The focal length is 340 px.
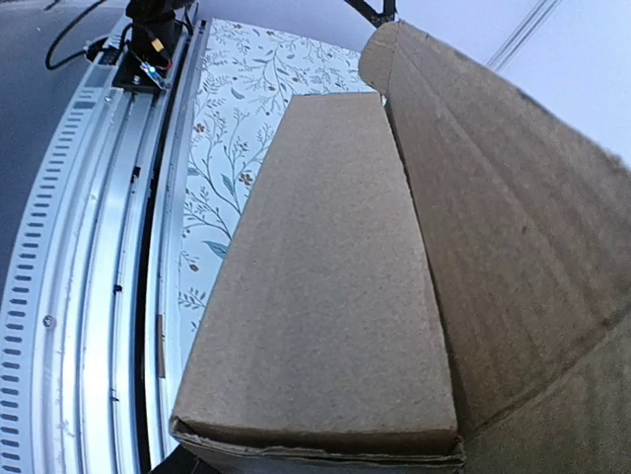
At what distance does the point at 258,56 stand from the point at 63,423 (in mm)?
553

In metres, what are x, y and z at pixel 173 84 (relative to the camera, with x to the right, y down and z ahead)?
(-0.197, -0.206, 0.401)

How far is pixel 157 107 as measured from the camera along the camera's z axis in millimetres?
370

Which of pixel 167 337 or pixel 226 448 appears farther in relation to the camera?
pixel 167 337

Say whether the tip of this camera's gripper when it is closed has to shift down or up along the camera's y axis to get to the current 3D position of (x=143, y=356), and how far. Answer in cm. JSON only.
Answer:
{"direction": "down", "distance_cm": 5.1}

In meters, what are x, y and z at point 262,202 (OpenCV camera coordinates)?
(-0.015, -0.009, 0.095)

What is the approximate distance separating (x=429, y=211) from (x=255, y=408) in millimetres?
61

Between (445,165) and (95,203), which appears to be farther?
(95,203)

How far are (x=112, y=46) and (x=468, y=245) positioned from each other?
1.818ft

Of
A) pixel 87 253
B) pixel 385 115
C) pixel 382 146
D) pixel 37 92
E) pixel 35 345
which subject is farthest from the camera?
pixel 37 92

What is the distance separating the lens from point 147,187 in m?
0.316

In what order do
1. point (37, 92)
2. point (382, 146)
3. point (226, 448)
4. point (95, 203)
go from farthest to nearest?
point (37, 92), point (95, 203), point (382, 146), point (226, 448)

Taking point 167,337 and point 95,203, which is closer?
point 167,337

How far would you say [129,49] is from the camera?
1.232 ft

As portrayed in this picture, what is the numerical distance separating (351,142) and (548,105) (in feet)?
2.534

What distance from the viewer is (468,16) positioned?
24.26 inches

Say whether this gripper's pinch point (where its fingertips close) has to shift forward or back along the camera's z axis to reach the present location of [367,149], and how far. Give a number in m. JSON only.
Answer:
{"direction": "forward", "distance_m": 0.024}

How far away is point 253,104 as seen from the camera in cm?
43.5

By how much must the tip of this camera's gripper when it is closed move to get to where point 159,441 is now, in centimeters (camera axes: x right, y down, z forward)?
(-12.7, 11.2, 12.0)

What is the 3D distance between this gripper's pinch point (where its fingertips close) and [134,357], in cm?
21.8

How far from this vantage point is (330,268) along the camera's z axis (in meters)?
0.074

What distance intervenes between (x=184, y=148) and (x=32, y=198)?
0.181 metres

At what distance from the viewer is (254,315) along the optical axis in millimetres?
65

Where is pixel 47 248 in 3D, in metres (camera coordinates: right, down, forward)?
(-0.247, 0.012, 0.240)

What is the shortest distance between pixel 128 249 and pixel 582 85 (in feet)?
2.845

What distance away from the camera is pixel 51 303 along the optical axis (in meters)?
0.221

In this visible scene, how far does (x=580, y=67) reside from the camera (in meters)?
0.523
